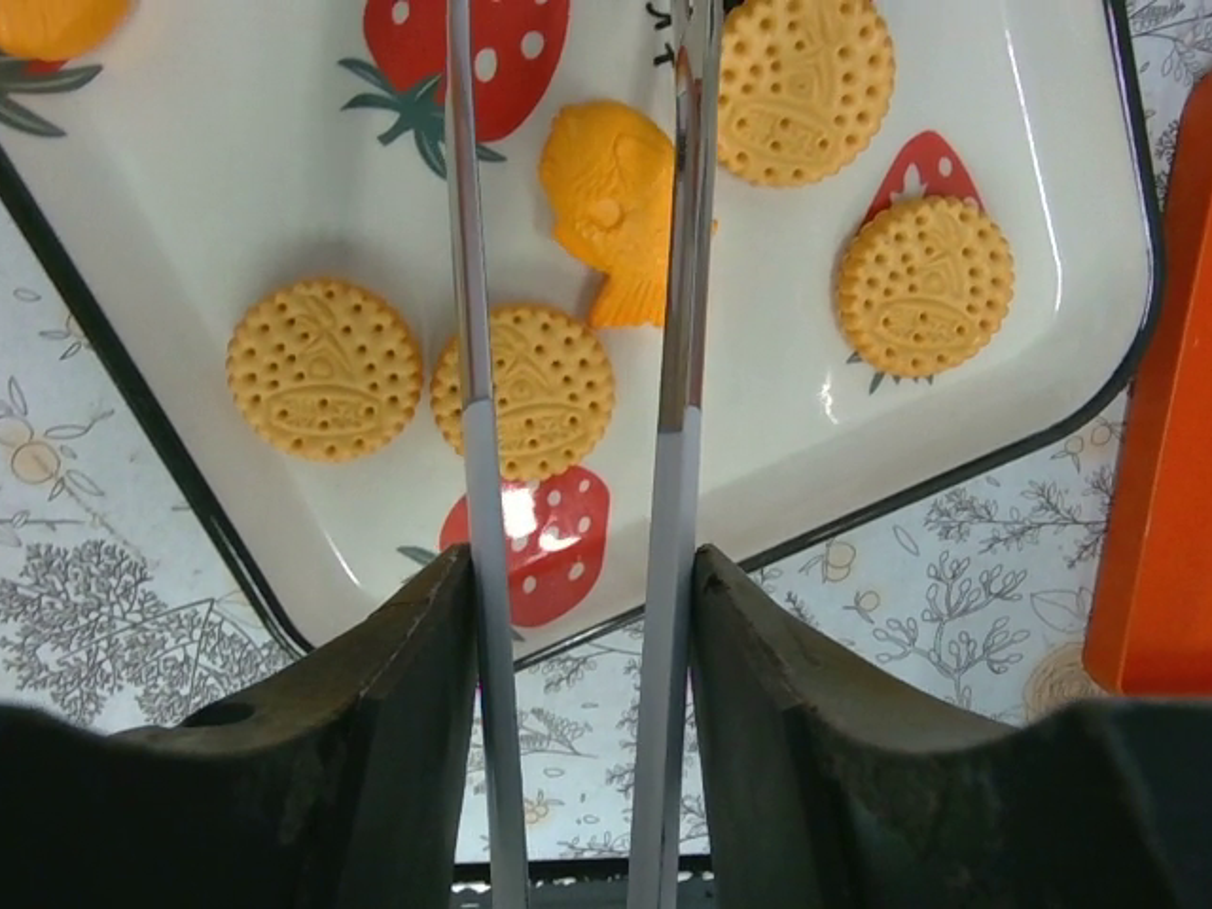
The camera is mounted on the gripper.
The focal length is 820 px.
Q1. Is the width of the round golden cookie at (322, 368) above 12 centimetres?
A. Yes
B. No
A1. B.

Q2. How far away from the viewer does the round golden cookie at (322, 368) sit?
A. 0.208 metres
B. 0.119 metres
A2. A.

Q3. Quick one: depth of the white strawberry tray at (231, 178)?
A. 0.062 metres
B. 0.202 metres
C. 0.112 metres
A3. B.

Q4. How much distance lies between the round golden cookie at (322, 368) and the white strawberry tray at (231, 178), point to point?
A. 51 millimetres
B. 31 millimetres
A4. A.

